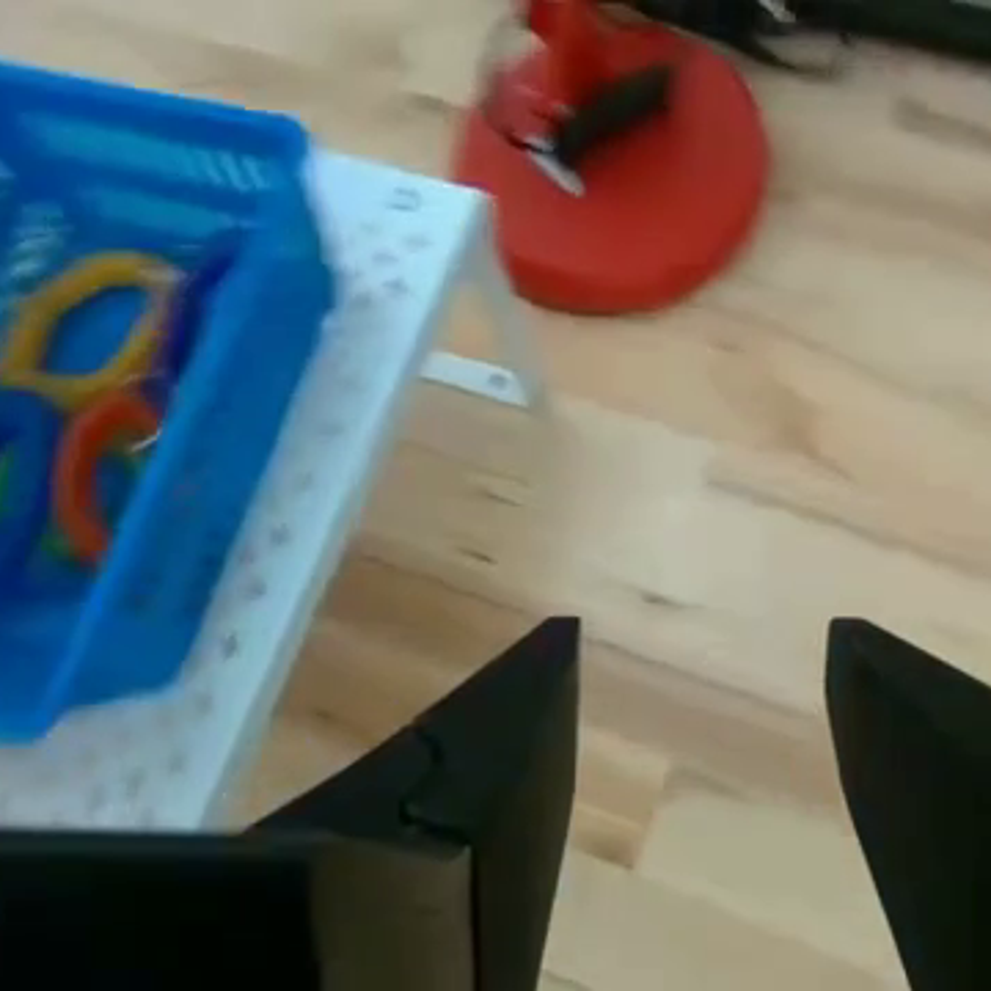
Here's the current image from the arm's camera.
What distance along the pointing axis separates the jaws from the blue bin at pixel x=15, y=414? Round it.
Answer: Around 15 centimetres
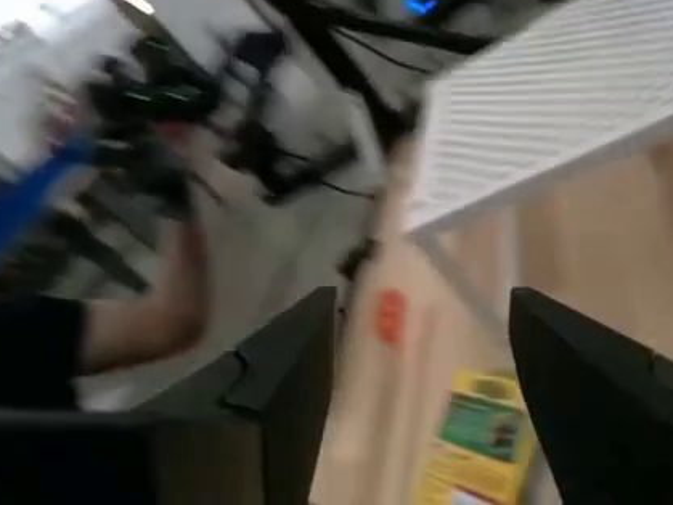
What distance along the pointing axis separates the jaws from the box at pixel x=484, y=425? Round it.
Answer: Around 18 centimetres
